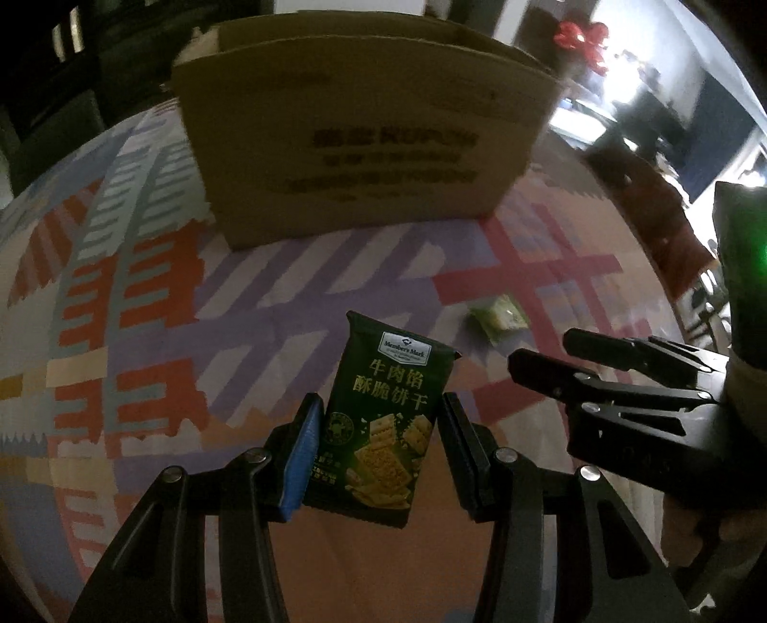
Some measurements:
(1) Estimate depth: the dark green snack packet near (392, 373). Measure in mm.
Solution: The camera is 116 millimeters from the dark green snack packet near (392, 373).
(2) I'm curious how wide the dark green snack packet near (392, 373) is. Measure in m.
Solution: 0.043 meters
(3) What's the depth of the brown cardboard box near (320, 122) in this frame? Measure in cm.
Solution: About 12.4 centimeters from the camera.
